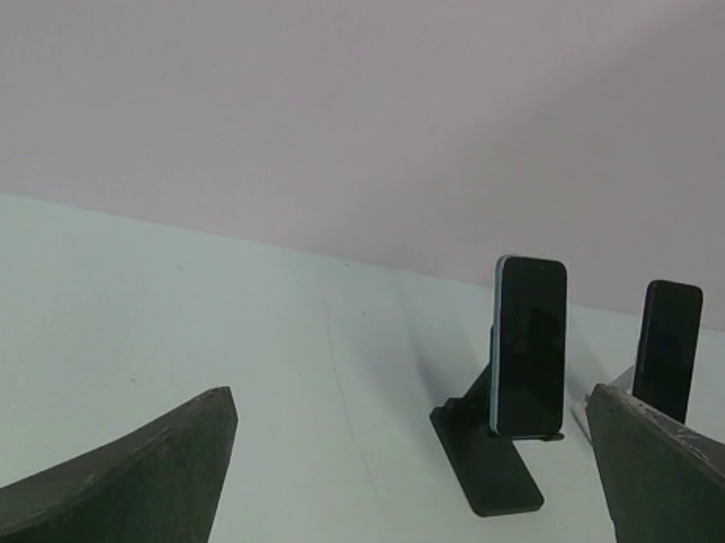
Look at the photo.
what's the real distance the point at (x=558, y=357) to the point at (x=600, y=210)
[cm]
33.4 centimeters

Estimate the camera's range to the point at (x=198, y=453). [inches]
4.9 inches

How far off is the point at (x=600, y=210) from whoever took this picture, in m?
0.757 meters

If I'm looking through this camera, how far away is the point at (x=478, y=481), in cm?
49.4 centimeters

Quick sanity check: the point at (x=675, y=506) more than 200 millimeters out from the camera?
no

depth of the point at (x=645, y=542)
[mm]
105 millimeters

